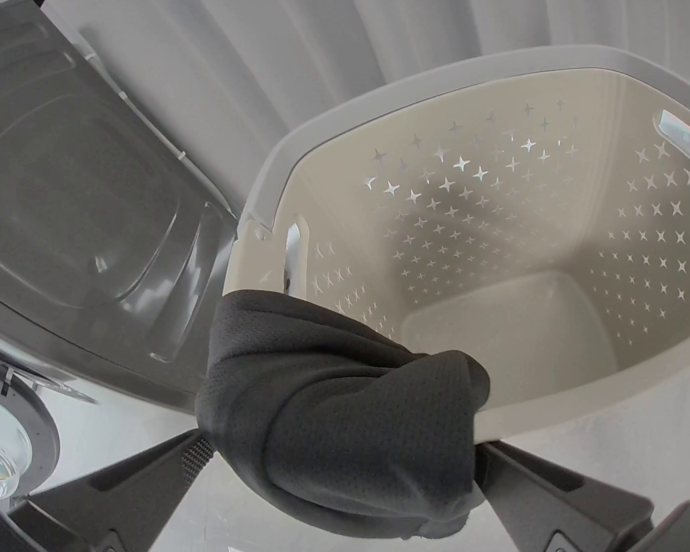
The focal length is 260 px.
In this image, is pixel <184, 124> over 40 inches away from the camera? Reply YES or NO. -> NO
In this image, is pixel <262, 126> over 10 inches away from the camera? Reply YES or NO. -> YES
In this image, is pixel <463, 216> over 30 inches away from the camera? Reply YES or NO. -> NO
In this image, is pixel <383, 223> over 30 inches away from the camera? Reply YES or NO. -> NO
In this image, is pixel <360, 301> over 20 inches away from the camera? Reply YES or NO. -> NO
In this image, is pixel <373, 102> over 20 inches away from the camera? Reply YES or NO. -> NO
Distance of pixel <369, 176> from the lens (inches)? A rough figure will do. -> around 10 inches
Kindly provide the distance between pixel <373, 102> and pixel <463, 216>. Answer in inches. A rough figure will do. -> around 7 inches
